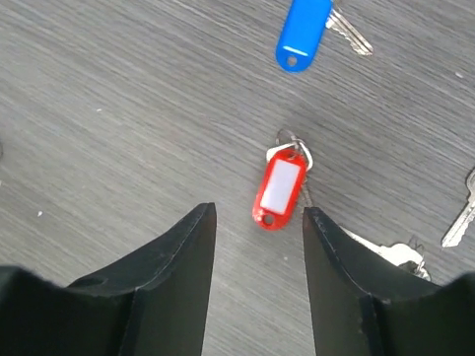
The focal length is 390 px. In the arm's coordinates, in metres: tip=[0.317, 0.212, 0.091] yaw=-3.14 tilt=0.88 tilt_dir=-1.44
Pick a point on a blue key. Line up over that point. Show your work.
Blue key: pixel (310, 7)
Going straight down, the gripper lands at: (279, 198)
Gap right in the picture ≈ 0.017 m
Gap up in the picture ≈ 0.108 m
Picture right, in the arm's axes = (cos(yaw), sin(yaw)) = (cos(-3.14), sin(-3.14)) = (-1.000, -0.002)
Picture up, in the arm's axes = (-sin(yaw), cos(yaw)) = (0.002, -1.000)
Move = gap right * picture right + gap up * picture up = 0.017 * (-1.000, -0.002) + 0.108 * (0.002, -1.000) = (-0.017, -0.108) m
Target = tip + move = (0.317, 0.212) + (-0.017, -0.108) = (0.300, 0.104) m
Length of the move = sqrt((-0.017)^2 + (-0.108)^2) = 0.109 m
Lined up already (within 0.02 m)? 0.109 >= 0.02, so no
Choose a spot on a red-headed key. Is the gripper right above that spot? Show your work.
Red-headed key: pixel (287, 168)
Going straight down, the gripper lands at: (279, 198)
Gap right in the picture ≈ 0.005 m
Gap up in the picture ≈ 0.018 m
Picture right, in the arm's axes = (cos(yaw), sin(yaw)) = (cos(-3.14), sin(-3.14)) = (-1.000, -0.002)
Picture up, in the arm's axes = (-sin(yaw), cos(yaw)) = (0.002, -1.000)
Move = gap right * picture right + gap up * picture up = 0.005 * (-1.000, -0.002) + 0.018 * (0.002, -1.000) = (-0.005, -0.018) m
Target = tip + move = (0.317, 0.212) + (-0.005, -0.018) = (0.312, 0.194) m
Length of the move = sqrt((-0.005)^2 + (-0.018)^2) = 0.019 m
Lined up (within 0.02 m)? 0.019 < 0.02, so yes
